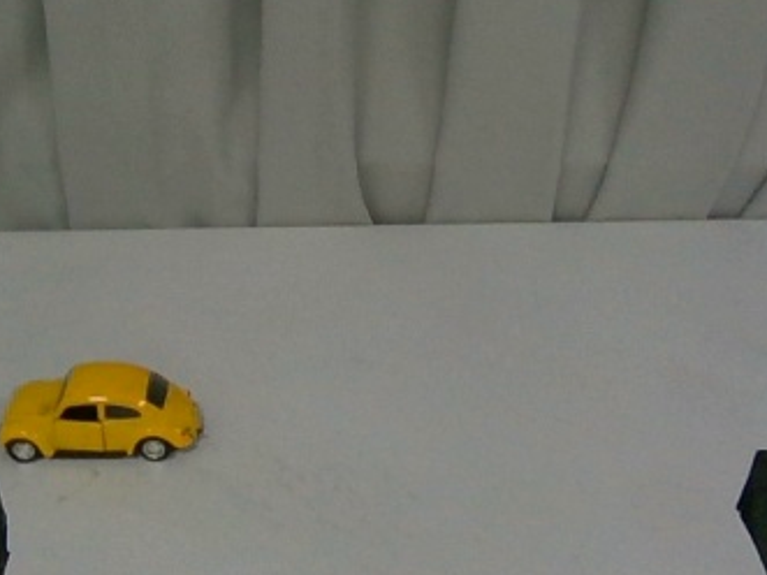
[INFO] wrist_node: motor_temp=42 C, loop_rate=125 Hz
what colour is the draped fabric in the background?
grey
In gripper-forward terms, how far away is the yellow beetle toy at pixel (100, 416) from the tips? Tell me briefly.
Around 0.281 metres to go.
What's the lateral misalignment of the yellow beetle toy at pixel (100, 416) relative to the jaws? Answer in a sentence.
I'd say 0.087 metres left.
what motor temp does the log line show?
42 C
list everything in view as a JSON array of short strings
["toy car", "table surface", "curtain", "gripper fingers"]
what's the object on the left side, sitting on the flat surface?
a yellow toy car
